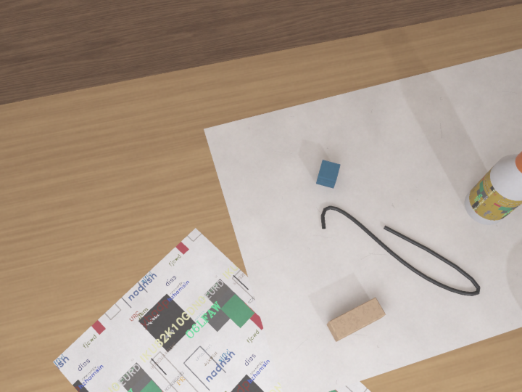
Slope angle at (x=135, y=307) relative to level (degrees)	0 deg
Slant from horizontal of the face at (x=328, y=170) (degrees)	0 deg
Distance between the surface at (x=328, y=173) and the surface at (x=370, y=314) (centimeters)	17cm
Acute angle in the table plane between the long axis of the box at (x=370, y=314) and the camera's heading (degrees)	62 deg
